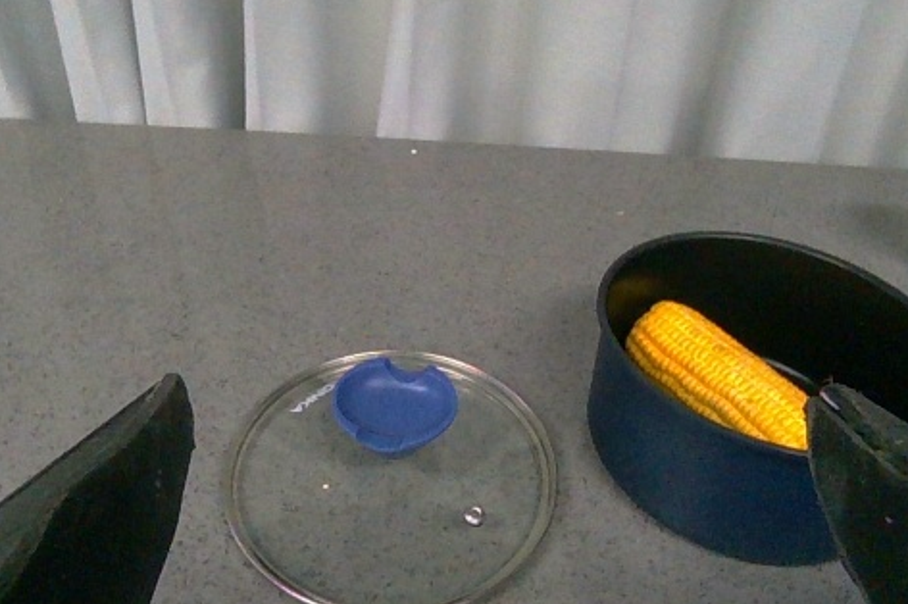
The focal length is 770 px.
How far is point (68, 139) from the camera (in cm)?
74.7
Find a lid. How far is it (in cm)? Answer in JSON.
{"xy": [389, 485], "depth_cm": 38.9}
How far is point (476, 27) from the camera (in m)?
0.702
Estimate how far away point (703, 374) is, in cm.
39.0
